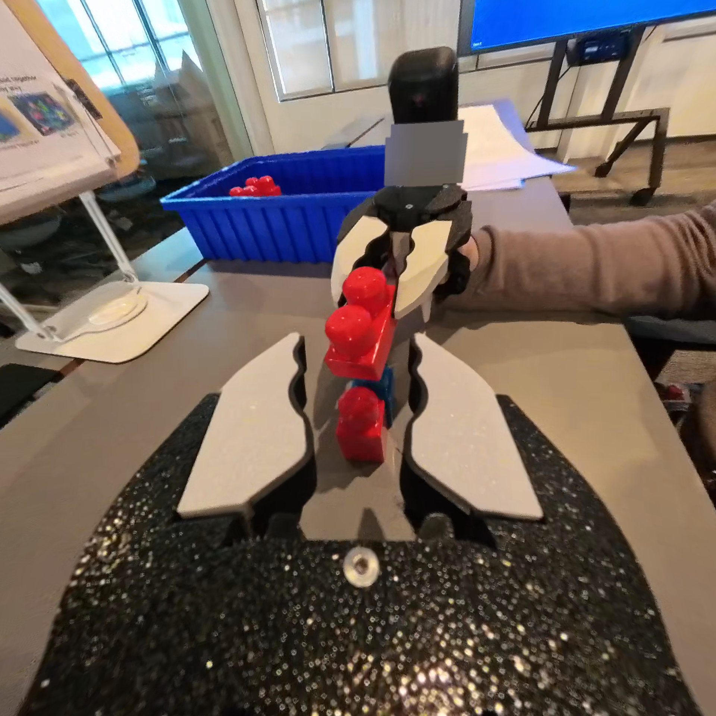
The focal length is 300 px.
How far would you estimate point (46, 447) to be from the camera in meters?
0.277

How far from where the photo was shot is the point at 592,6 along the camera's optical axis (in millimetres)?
1743

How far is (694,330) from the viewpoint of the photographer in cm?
36.8

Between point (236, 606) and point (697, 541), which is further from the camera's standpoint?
point (697, 541)

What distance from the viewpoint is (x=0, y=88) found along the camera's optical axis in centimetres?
30.6

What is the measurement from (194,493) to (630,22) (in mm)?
3057

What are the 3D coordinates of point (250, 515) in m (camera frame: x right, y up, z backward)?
(-0.022, -0.033, -0.062)

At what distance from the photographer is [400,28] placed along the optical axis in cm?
296.2

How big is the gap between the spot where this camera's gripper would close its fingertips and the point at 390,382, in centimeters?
10.4

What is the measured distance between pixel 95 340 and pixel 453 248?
446mm

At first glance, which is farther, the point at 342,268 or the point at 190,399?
the point at 190,399

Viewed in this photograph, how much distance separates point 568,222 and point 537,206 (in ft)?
0.255

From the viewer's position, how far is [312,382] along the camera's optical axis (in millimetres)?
293

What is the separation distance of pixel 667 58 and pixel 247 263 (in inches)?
168.07

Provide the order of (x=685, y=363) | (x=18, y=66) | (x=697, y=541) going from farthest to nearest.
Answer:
(x=685, y=363) > (x=18, y=66) > (x=697, y=541)

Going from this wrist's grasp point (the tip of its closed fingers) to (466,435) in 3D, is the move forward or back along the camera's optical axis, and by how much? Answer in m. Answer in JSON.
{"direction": "back", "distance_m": 0.065}

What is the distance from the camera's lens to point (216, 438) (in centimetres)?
7.7

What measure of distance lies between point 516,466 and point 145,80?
5.156 m

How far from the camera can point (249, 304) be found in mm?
413

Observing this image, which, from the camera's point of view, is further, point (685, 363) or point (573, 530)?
point (685, 363)

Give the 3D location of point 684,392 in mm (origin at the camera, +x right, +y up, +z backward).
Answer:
(304, -33, -280)

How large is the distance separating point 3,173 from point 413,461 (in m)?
0.482

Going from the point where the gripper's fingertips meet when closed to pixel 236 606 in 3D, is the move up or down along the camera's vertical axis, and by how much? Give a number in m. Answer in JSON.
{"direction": "down", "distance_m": 0.046}

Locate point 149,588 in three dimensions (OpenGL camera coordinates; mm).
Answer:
(-35, -38, -50)

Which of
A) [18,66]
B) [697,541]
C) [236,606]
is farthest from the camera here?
[18,66]

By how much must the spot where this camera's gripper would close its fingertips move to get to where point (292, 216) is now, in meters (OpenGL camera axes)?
(-0.092, 0.192, -0.281)

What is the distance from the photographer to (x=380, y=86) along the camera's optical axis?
3257 mm
